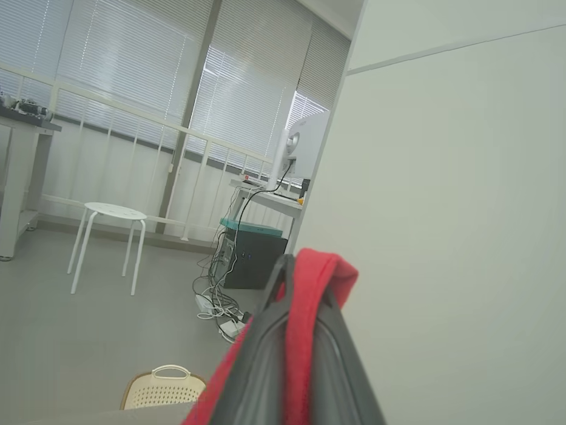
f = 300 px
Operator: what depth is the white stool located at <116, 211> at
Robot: Roughly 1.52 metres from the viewpoint.
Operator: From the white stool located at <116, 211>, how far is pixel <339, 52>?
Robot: That's roughly 2.54 metres.
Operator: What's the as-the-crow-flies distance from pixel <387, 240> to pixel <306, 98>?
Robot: Around 2.45 metres, point to point.
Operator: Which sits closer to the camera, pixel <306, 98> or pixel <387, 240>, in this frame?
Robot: It looks like pixel <387, 240> is nearer.
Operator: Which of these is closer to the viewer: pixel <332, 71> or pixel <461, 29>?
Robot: Pixel <461, 29> is closer.
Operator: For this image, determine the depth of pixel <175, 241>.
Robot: That's 2.64 metres.
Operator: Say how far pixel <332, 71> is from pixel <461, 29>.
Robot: Best guess: 2.46 metres.
